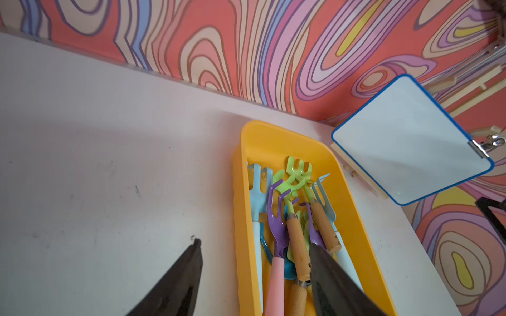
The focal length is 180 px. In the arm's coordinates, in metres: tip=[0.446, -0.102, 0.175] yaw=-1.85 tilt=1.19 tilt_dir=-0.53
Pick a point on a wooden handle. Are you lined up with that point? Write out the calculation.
Wooden handle: at (300, 249)
Spot straight below the gripper: (181, 279)
Offset right in the picture ≈ 0.153 m
Offset up in the picture ≈ 0.037 m
Picture right, in the arm's axes = (cos(yaw), sin(yaw)) = (cos(-1.85), sin(-1.85)) = (-0.276, -0.961)
Picture up, in the arm's axes = (-sin(yaw), cos(yaw)) = (0.961, -0.276)
Move = offset right × picture right + offset up × picture up = 0.153 × (-0.276, -0.961) + 0.037 × (0.961, -0.276) = (-0.007, -0.157) m
Goal = tip + move = (0.446, -0.102) + (-0.007, -0.157) = (0.439, -0.259) m
Length of the move = √((-0.007)² + (-0.157)²) = 0.157 m
Lined up (within 0.02 m)? 0.157 ≥ 0.02, so no
